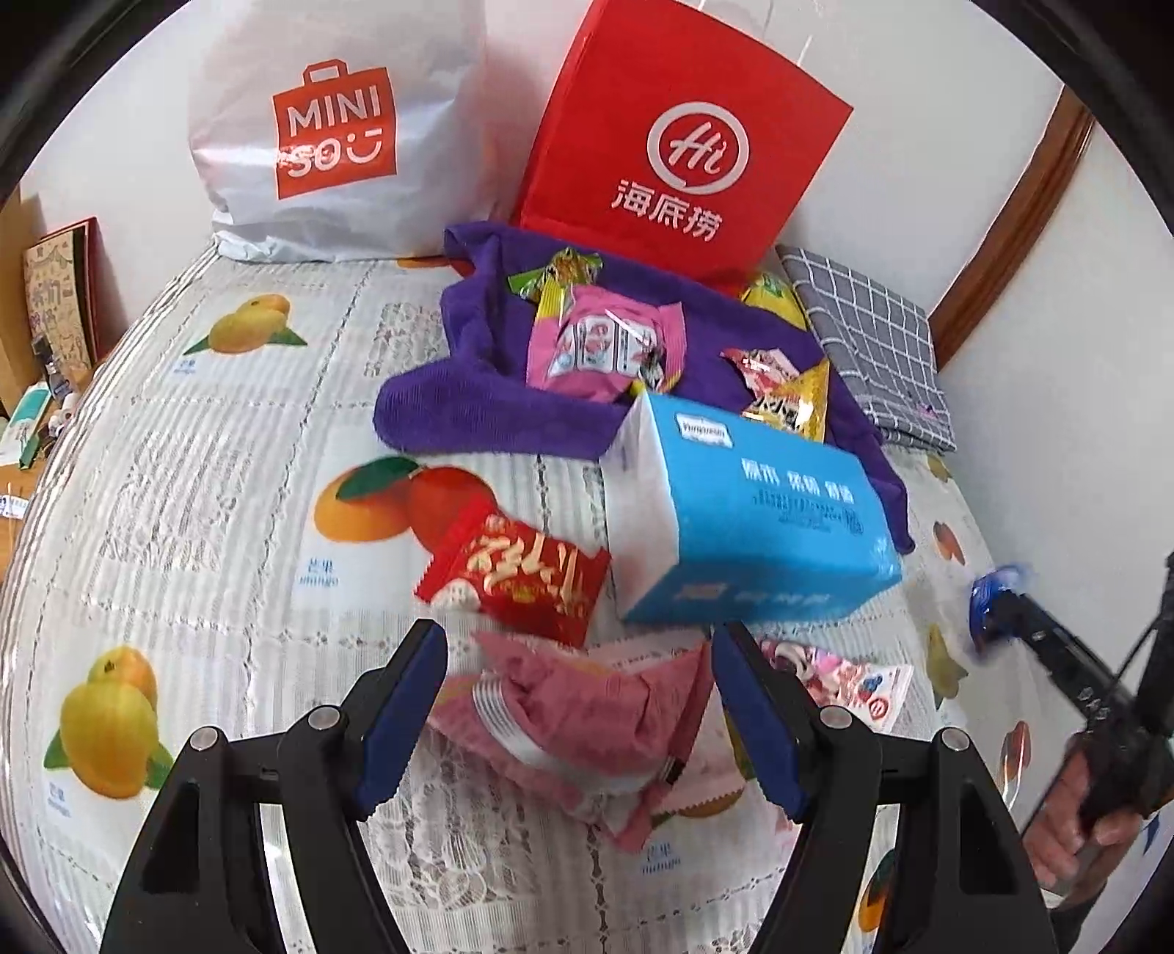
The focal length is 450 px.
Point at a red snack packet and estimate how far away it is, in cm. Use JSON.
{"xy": [499, 568], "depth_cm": 16.4}
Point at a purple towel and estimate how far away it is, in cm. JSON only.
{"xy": [467, 402], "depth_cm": 19.3}
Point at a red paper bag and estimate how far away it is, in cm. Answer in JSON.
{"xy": [679, 147], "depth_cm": 26.0}
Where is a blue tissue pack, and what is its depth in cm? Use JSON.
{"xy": [731, 518], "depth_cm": 16.7}
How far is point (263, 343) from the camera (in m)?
0.21
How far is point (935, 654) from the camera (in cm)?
25.5
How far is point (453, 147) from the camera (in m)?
0.23
